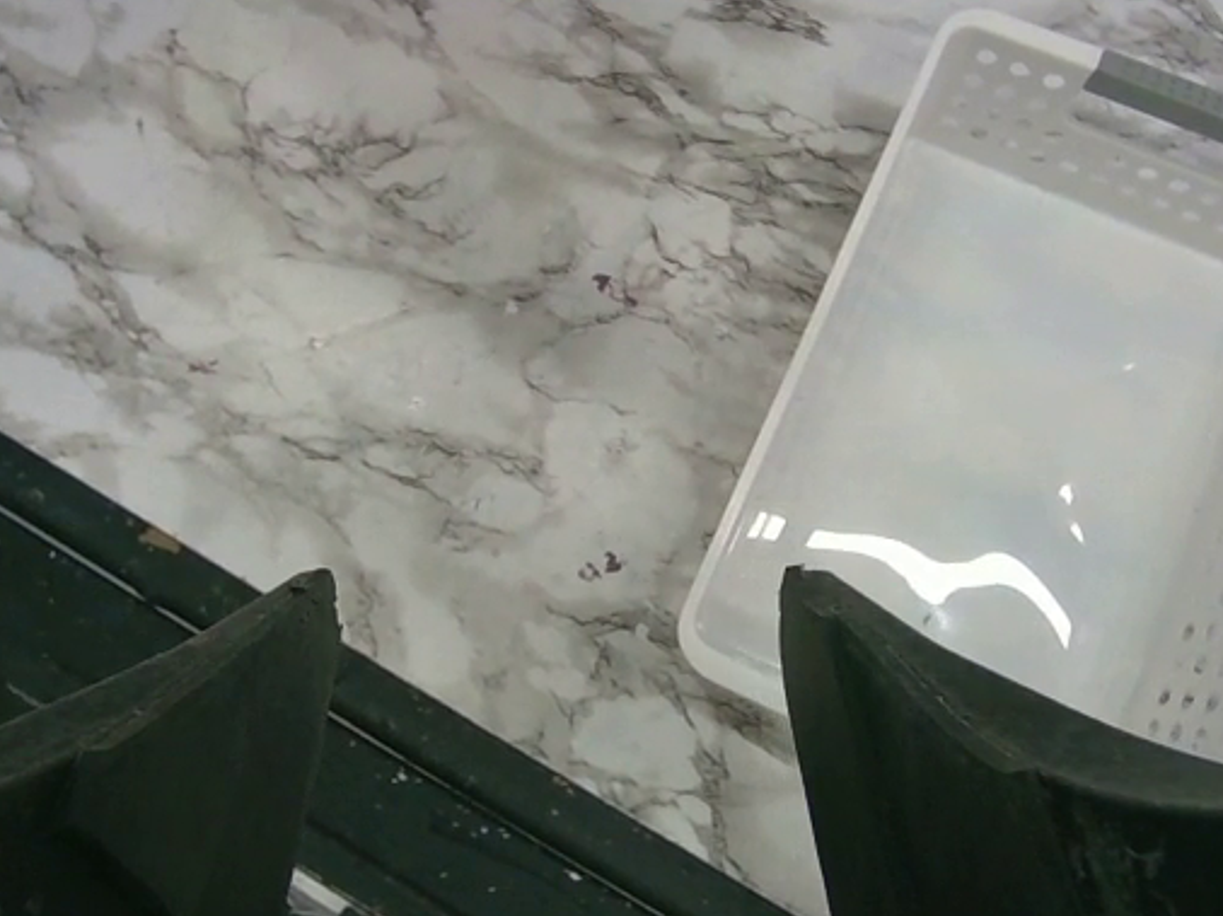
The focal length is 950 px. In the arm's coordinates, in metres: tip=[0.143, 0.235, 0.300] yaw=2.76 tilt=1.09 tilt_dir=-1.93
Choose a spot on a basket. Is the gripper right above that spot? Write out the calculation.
Basket: at (1062, 428)
Where the gripper would land: (620, 655)
Gap right in the picture ~ 0.207 m
Gap up in the picture ~ 0.099 m
Picture right, in the arm's axes = (cos(yaw), sin(yaw)) = (cos(2.76), sin(2.76)) = (-0.928, 0.372)
Picture up, in the arm's axes = (-sin(yaw), cos(yaw)) = (-0.372, -0.928)
Move = gap right * picture right + gap up * picture up = 0.207 * (-0.928, 0.372) + 0.099 * (-0.372, -0.928) = (-0.229, -0.015) m
Target = tip + move = (0.143, 0.235) + (-0.229, -0.015) = (-0.086, 0.220) m
Length of the move = sqrt((-0.229)**2 + (-0.015)**2) = 0.229 m
Lined up (within 0.02 m)? 0.229 >= 0.02, so no
